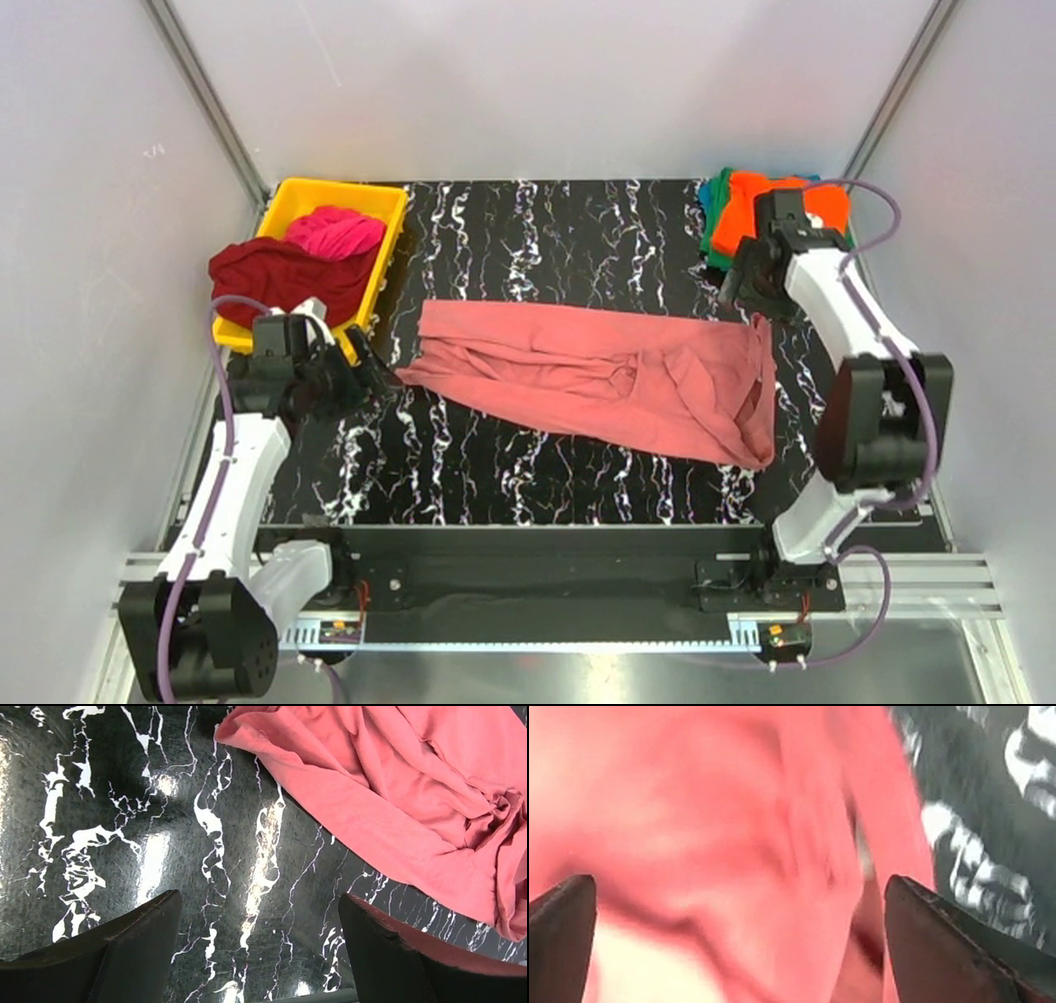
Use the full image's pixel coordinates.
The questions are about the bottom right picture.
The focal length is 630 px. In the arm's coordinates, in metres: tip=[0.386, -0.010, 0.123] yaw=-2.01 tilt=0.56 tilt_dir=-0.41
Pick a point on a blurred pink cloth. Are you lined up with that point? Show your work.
Blurred pink cloth: at (627, 818)
Spot straight below the gripper: (746, 777)
Gap right in the picture ≈ -0.049 m
Gap up in the picture ≈ -0.018 m
Picture right, in the arm's axes = (cos(yaw), sin(yaw)) = (cos(-2.01), sin(-2.01)) = (-0.425, -0.905)
Picture up, in the arm's axes = (-sin(yaw), cos(yaw)) = (0.905, -0.425)
Move = gap right × picture right + gap up × picture up = -0.049 × (-0.425, -0.905) + (-0.018) × (0.905, -0.425) = (0.005, 0.052) m
Goal = tip + move = (0.386, -0.010) + (0.005, 0.052) = (0.391, 0.042) m
Distance to move = √(0.005² + 0.052²) = 0.052 m
Lined up (within 0.02 m)? 0.052 ≥ 0.02, so no
